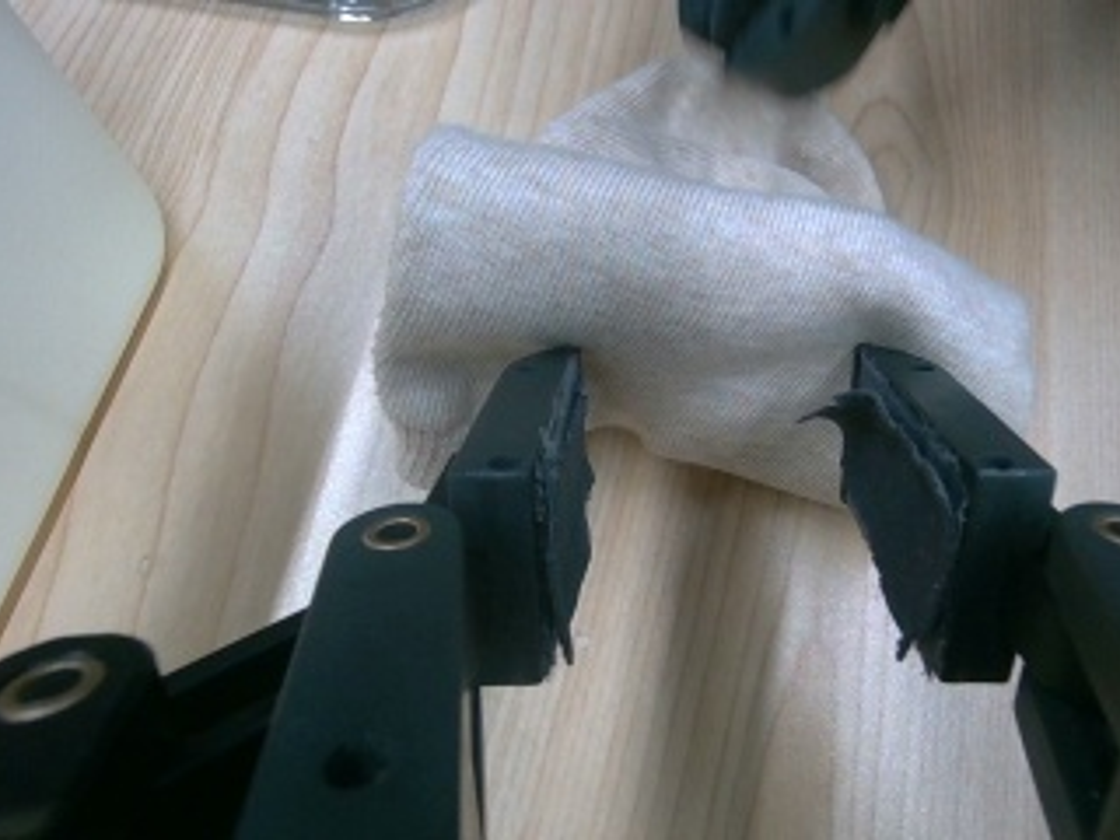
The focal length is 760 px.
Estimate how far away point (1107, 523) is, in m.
0.063
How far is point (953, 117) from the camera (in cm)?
17.0
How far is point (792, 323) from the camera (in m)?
0.087
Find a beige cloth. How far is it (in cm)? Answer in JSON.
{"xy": [712, 306], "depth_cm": 8.5}
